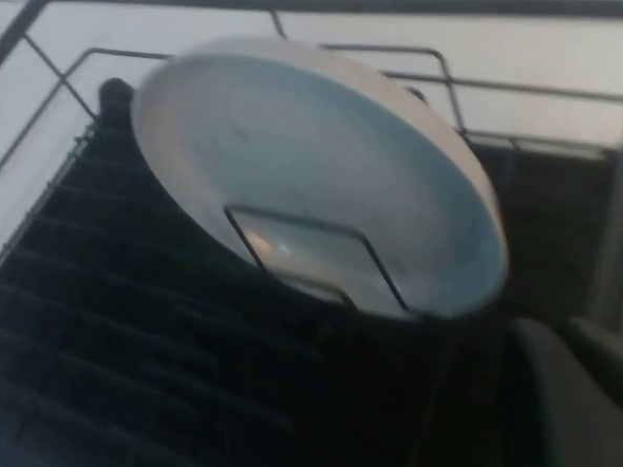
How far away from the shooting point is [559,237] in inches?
14.34

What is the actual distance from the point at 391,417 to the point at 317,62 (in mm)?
195

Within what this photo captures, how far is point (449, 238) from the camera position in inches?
11.67

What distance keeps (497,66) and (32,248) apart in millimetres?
377

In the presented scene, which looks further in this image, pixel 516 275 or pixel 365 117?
pixel 516 275

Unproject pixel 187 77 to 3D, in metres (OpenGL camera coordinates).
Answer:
(-0.054, 0.068, -0.279)

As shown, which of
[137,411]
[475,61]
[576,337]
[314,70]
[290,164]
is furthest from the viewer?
[475,61]

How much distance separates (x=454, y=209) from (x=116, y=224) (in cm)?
27.6

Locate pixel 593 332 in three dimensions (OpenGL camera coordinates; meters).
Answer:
(0.046, -0.016, -0.106)

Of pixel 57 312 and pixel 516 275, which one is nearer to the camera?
pixel 516 275

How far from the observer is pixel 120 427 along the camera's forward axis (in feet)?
1.234

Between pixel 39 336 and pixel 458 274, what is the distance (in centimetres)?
29.0

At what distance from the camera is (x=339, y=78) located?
0.229 m

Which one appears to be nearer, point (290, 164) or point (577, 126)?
point (290, 164)

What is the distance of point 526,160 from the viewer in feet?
1.348

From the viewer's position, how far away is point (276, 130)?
29.1 centimetres

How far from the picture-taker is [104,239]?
461mm

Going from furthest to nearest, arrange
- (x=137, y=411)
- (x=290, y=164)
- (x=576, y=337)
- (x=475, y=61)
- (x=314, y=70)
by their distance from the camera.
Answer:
(x=475, y=61)
(x=137, y=411)
(x=290, y=164)
(x=314, y=70)
(x=576, y=337)

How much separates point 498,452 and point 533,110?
0.803 ft

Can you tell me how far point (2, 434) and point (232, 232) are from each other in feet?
0.657

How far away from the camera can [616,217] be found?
363mm

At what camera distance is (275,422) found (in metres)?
0.352

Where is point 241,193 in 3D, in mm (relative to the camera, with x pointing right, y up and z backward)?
(-38, 22, -346)
